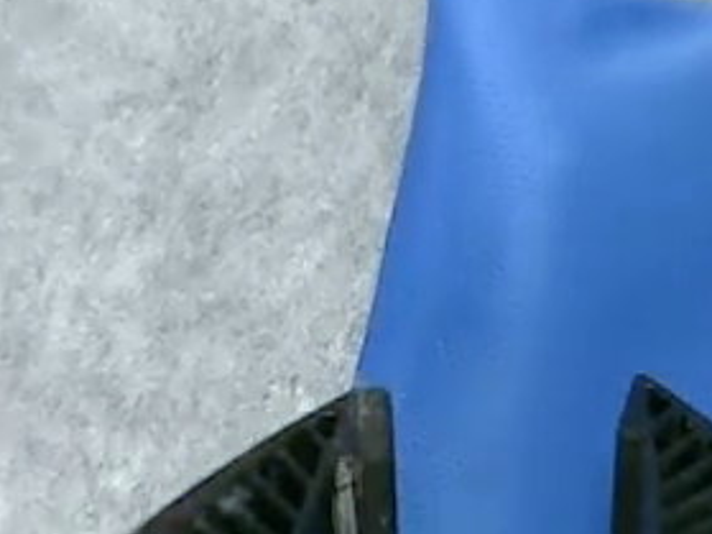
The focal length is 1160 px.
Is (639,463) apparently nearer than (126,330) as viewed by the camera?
Yes

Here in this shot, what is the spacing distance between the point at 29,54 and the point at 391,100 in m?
0.050

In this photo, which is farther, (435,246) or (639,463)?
(435,246)

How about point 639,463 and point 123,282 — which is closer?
point 639,463

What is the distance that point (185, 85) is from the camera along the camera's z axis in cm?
16.3

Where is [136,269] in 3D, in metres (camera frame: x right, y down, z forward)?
(-0.031, 0.000, 0.165)

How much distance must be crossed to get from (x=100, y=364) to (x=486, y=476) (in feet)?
0.186

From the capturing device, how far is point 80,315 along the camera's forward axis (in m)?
0.165

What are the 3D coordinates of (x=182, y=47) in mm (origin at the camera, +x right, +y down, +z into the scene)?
(-24, -30, 162)

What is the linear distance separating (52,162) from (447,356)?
0.061 m

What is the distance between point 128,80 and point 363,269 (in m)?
0.042

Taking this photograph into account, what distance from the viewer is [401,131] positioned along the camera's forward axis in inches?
6.59

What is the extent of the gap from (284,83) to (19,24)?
0.036m

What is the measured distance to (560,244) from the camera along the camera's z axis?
0.540ft

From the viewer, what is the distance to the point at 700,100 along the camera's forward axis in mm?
164

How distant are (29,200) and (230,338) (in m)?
0.033

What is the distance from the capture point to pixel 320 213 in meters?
0.168

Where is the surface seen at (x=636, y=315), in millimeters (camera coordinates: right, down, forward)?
(41, 7, 167)

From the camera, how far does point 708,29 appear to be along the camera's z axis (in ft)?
0.538

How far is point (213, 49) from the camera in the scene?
16.3cm

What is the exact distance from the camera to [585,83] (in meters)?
0.162
